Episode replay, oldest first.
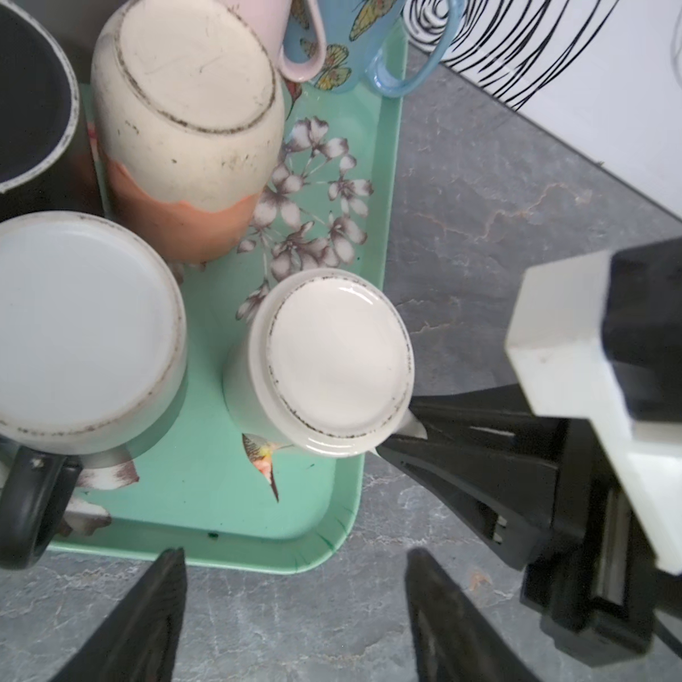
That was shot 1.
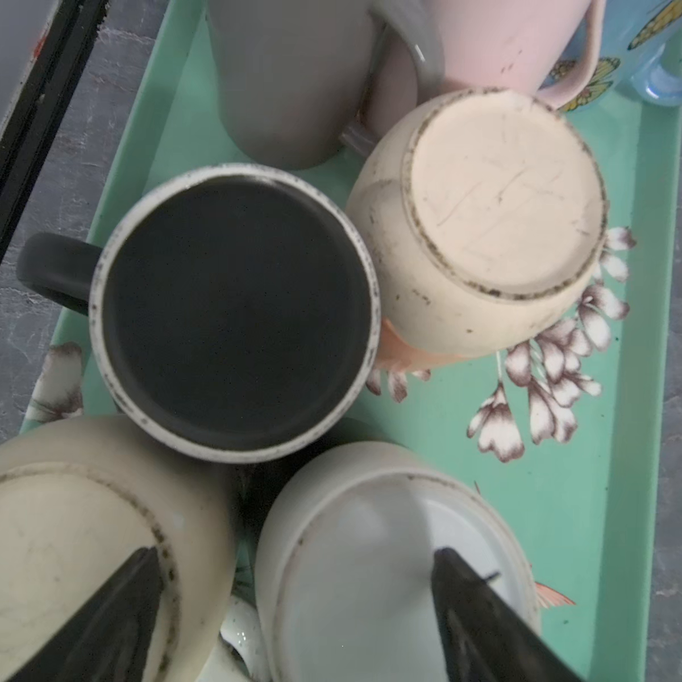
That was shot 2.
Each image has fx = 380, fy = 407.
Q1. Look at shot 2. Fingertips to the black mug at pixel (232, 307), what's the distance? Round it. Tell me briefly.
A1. 6 centimeters.

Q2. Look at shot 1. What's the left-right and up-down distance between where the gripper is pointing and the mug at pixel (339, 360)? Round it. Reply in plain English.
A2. Needs 2 centimeters right and 1 centimeter up to point at the mug at pixel (339, 360).

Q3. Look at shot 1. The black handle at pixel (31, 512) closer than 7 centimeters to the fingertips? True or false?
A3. False

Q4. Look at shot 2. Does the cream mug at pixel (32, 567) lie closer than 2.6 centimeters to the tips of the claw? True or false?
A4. False

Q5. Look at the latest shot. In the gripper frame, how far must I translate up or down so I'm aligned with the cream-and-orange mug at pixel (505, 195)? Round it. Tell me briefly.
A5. About 7 centimeters up.

